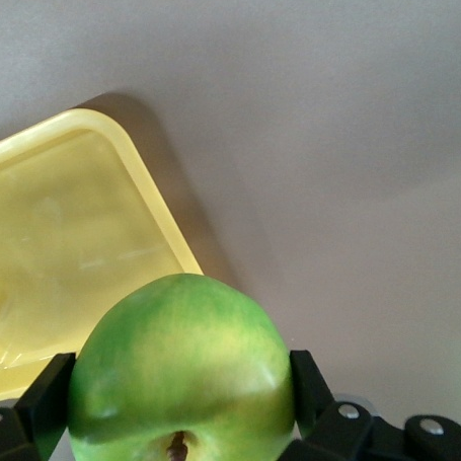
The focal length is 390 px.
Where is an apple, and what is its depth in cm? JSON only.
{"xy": [182, 370], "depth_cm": 11.8}
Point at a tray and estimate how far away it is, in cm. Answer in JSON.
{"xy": [34, 229], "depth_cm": 35.9}
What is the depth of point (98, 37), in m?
0.274
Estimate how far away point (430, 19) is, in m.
0.254
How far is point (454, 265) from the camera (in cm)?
35.1
